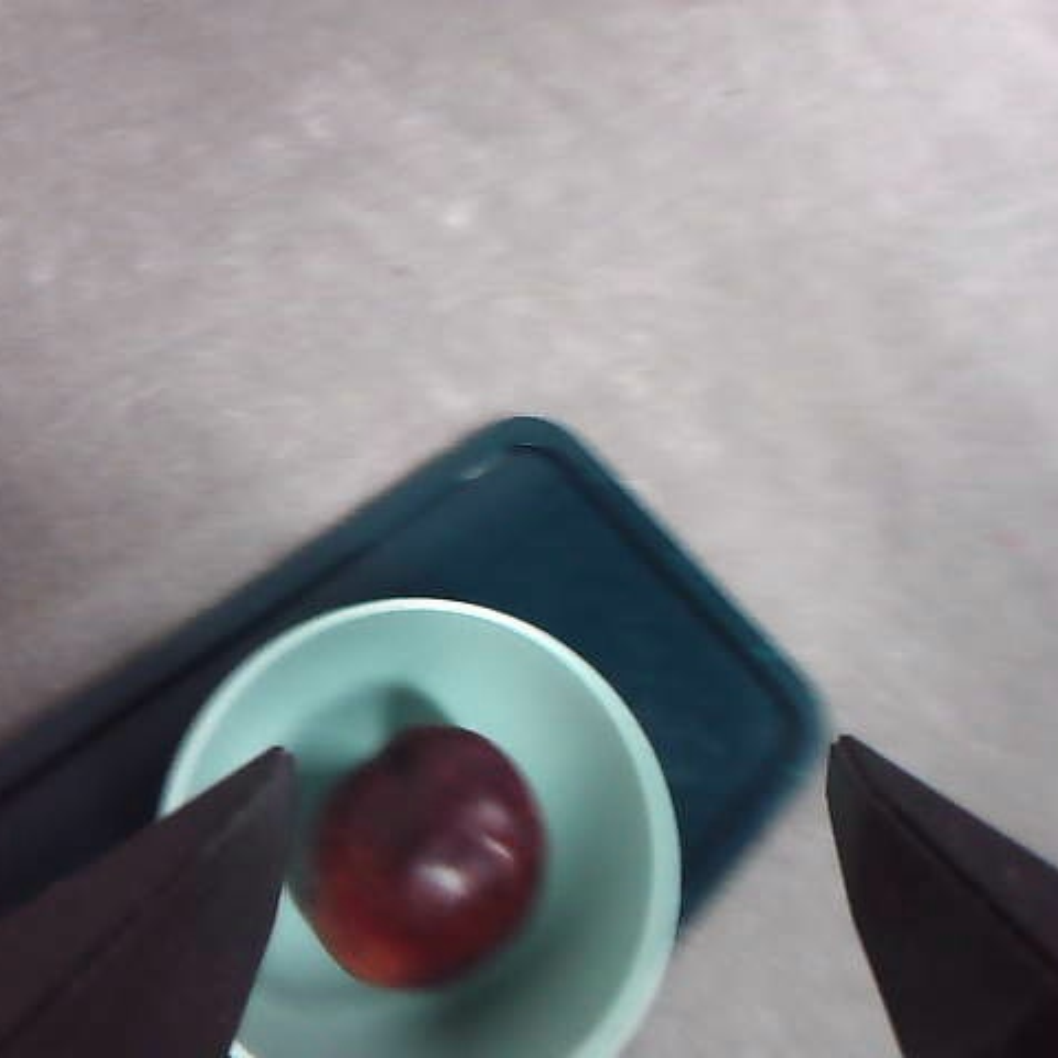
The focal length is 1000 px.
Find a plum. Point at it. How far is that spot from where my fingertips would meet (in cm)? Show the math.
Where the fingertips would meet: at (573, 770), depth ≈ 12.3 cm
Plum: at (430, 856), depth ≈ 25.1 cm
Ahead = object depth - fingertip depth = 25.1 - 12.3 = 12.8 cm
Right of the fingertips ≈ -3.5 cm
Down from the fingertips ≈ 5.2 cm
Total distance = sqrt(ahead^2 + right^2 + down^2) = sqrt(12.8^2 + (-3.5)^2 + 5.2^2) = 14.3 cm
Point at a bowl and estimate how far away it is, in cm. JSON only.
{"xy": [602, 748], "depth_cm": 27.6}
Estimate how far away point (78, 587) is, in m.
0.294
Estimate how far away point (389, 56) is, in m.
0.441
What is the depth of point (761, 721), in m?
0.342
